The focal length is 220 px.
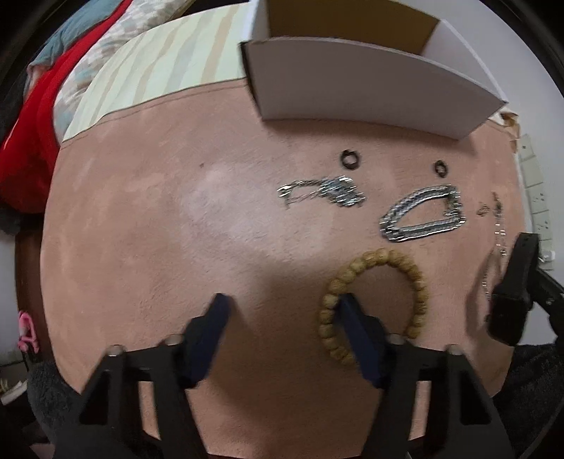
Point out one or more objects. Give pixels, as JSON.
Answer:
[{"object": "wooden bead bracelet", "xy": [416, 279]}]

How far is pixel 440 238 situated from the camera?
0.415ft

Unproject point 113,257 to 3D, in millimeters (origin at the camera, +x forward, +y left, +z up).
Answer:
(133, 135, -14)

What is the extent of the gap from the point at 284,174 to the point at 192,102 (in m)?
0.109

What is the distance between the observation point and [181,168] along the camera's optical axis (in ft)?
0.453

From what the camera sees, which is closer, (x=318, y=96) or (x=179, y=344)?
(x=179, y=344)

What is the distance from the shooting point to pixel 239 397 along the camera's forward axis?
0.120m

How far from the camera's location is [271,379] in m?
0.121

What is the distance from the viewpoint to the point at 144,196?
0.137 meters

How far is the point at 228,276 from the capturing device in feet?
0.424

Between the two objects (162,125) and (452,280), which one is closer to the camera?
(452,280)

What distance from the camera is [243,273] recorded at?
129 mm

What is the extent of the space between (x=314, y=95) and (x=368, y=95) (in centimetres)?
3.5

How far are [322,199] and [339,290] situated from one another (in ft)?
0.184

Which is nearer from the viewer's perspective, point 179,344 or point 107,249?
point 179,344

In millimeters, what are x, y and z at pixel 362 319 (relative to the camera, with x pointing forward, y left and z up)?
(92, -37, -37)

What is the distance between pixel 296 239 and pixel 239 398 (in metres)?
0.118

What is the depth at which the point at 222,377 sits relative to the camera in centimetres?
12.2
